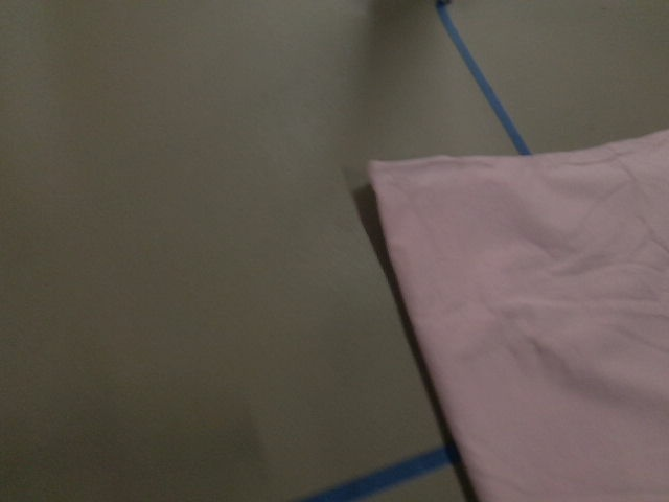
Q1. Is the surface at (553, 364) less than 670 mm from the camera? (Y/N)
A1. Y.

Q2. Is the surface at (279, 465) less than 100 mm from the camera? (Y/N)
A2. N.

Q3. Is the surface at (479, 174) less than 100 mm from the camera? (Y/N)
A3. N.

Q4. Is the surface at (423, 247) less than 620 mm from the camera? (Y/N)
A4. Y.

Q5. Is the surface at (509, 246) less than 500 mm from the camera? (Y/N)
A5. Y.

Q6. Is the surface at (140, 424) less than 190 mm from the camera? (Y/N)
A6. N.

